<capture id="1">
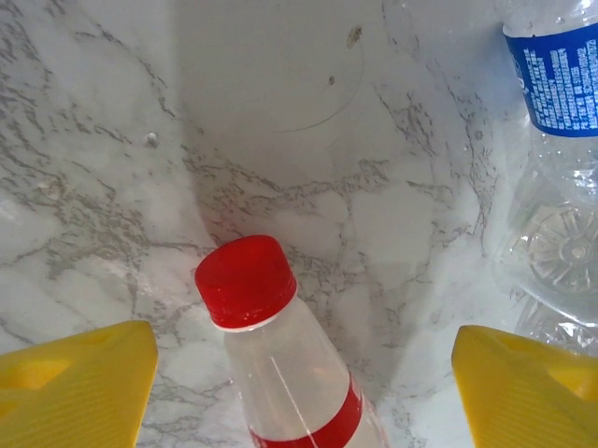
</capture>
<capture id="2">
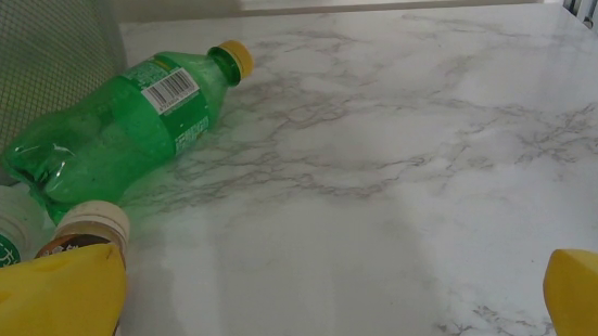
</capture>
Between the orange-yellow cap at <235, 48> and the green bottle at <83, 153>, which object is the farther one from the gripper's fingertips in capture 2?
the orange-yellow cap
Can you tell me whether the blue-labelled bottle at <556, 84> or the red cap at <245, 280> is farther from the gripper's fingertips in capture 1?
the blue-labelled bottle
